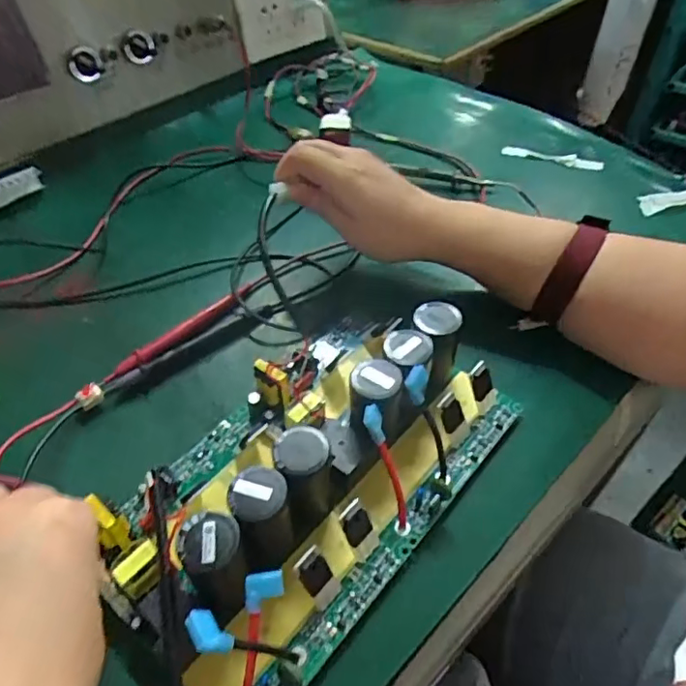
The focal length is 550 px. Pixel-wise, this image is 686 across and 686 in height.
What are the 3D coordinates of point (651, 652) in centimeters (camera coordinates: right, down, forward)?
(23.8, 23.9, 43.7)

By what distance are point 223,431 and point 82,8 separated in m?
0.428

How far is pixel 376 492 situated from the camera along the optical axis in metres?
0.318

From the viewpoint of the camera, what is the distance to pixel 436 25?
75.3 centimetres

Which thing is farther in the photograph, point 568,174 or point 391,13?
point 391,13

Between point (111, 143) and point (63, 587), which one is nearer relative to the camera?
point (63, 587)

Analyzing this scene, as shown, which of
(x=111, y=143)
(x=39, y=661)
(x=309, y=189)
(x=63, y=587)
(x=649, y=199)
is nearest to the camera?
(x=39, y=661)

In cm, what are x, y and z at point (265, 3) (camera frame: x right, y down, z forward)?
(-8.3, -36.1, 59.0)

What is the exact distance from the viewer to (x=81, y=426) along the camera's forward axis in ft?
1.131

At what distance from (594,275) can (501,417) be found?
112 mm

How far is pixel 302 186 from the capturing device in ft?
1.273

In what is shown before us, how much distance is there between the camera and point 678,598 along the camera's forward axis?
0.462m

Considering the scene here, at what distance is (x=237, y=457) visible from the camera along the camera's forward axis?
0.330m

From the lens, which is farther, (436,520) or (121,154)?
(121,154)

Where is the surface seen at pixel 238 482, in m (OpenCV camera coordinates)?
(-0.050, 0.067, 0.264)

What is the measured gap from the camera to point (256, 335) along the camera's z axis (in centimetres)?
40.0

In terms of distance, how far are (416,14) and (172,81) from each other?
0.463 metres

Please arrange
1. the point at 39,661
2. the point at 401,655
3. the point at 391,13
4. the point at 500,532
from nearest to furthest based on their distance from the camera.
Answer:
the point at 39,661 → the point at 401,655 → the point at 500,532 → the point at 391,13

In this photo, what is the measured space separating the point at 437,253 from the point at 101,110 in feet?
1.276

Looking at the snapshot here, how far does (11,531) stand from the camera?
0.190 m

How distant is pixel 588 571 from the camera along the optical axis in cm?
48.7

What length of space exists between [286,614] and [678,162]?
1.371m

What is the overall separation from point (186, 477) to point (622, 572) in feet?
1.268
